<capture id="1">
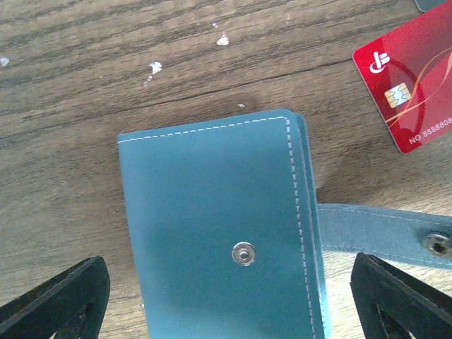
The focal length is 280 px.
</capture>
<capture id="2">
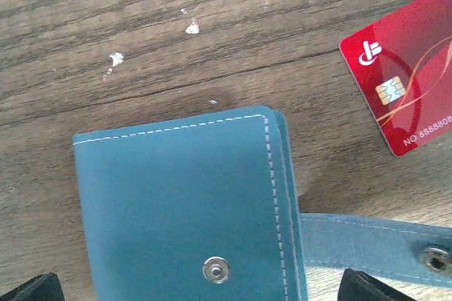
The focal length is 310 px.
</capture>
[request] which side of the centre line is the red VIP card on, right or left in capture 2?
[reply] Right
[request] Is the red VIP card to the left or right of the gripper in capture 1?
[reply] Right
